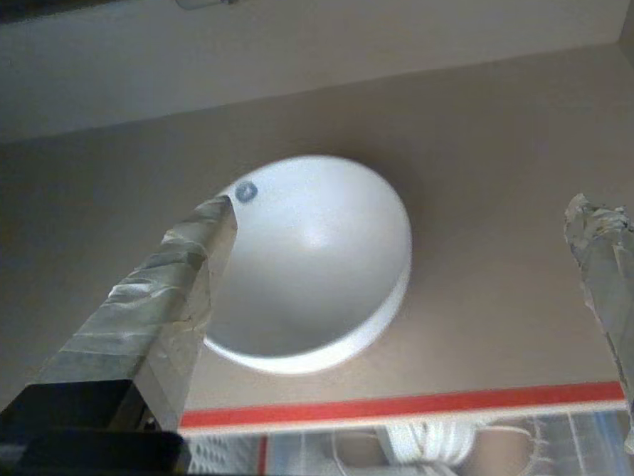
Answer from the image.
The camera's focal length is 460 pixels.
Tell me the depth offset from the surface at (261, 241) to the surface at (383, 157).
44 millimetres.
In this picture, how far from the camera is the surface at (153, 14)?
351 millimetres.
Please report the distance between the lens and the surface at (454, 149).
316 millimetres.
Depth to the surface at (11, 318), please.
333 millimetres.
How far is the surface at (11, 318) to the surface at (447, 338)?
293 millimetres.
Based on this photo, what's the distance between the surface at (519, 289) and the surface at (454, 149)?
118 millimetres.
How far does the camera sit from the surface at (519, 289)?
243 millimetres.
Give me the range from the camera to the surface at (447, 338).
241 millimetres.
